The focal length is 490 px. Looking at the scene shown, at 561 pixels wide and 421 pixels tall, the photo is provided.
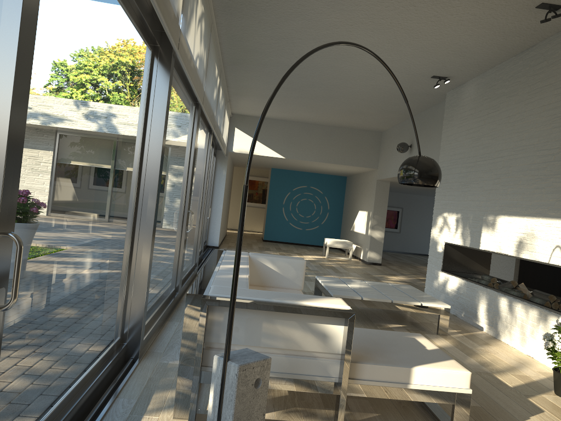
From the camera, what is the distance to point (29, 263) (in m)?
1.70

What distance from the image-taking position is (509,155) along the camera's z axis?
5.23 meters

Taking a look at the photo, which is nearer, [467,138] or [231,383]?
[231,383]

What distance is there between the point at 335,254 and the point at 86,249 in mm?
10206

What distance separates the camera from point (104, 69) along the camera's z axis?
229 centimetres

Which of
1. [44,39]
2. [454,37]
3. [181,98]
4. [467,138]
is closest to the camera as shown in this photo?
[44,39]

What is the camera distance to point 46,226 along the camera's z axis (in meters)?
1.81

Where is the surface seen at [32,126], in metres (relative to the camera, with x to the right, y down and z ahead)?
(-0.82, -0.26, 1.61)

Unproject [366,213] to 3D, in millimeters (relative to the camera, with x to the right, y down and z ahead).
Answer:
(2082, 224, 11720)

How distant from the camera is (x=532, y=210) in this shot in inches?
185

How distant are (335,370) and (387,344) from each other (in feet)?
1.80

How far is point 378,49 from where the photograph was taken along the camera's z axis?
561cm

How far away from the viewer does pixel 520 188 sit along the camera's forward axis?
4.95 meters

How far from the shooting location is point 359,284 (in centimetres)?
578

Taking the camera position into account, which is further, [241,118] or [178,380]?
[241,118]

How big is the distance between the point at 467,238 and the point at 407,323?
141 centimetres

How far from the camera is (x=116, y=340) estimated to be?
314 cm

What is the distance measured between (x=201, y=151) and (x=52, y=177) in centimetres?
449

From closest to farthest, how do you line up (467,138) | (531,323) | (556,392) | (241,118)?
1. (556,392)
2. (531,323)
3. (467,138)
4. (241,118)

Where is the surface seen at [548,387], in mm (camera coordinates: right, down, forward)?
(2007, 1373, 3637)

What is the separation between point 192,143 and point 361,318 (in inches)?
103

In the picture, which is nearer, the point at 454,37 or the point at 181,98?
the point at 181,98

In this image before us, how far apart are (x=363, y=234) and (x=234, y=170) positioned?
763cm
